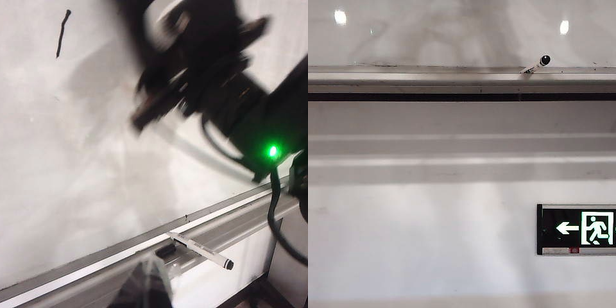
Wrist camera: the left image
- Should the jaws be shifted right to match up with the white marker @ (200, 247)?
= Yes.
- sideways move needed to align with the silver ledge @ (122, 247)? I need it in millimeters. Use signs: + is right.
= -73
- From where this photo was taken, how far away is the white marker @ (200, 247)? I need it in millimeters.
= 477
